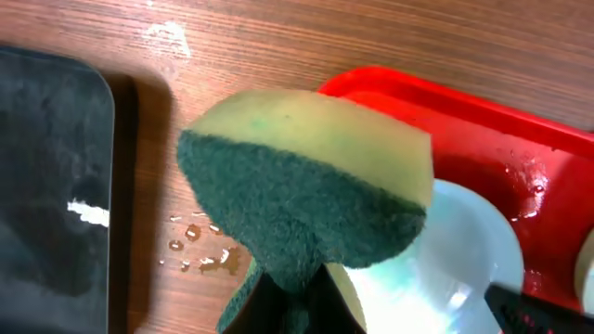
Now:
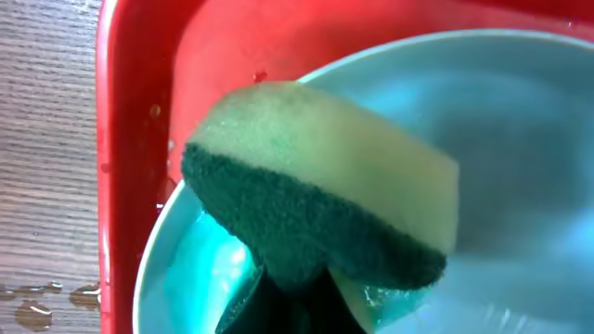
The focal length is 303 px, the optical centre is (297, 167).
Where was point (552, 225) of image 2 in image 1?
[472, 210]
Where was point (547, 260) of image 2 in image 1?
[469, 227]
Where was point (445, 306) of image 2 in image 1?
[419, 245]
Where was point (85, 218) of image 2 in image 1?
hidden
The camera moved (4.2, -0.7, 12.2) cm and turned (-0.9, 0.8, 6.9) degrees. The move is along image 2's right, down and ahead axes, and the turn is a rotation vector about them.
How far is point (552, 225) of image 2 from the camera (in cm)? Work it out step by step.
Match in image 1: (472, 210)
Lens distortion: small
With the camera's turn undone = (472, 210) rotated by (0.9, -0.8, -6.9) degrees = (470, 184)
Parallax in x = 470 - 552 = -82 px
Pixels from centre = 470 - 297 = 173 px
Depth = (focal length * move right - pixels from centre * move ahead) / parallax = (303 * 4.2 - 173 * 12.2) / (-82) = (1272.6 - 2110.6) / (-82) = -838 / (-82) = 10.2 cm
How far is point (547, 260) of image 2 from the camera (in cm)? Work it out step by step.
Match in image 1: (469, 227)
Lens distortion: small
With the camera's turn undone = (469, 227) rotated by (0.9, -0.8, -6.9) degrees = (469, 201)
Parallax in x = 469 - 547 = -78 px
Pixels from centre = 469 - 297 = 172 px
Depth = (focal length * move right - pixels from centre * move ahead) / parallax = (303 * 4.2 - 172 * 12.2) / (-78) = (1272.6 - 2098.4) / (-78) = -825.8 / (-78) = 10.6 cm
